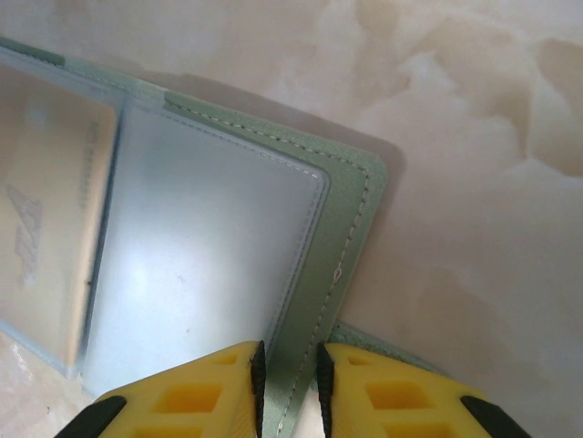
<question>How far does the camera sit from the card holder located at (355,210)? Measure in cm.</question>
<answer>8.1 cm</answer>
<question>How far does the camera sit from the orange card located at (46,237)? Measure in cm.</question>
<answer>11.4 cm</answer>
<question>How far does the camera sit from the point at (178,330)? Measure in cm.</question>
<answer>10.4 cm</answer>
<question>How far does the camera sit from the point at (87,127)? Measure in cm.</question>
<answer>9.9 cm</answer>
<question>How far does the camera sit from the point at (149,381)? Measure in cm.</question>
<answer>6.9 cm</answer>
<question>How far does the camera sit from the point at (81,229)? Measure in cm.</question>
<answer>10.7 cm</answer>
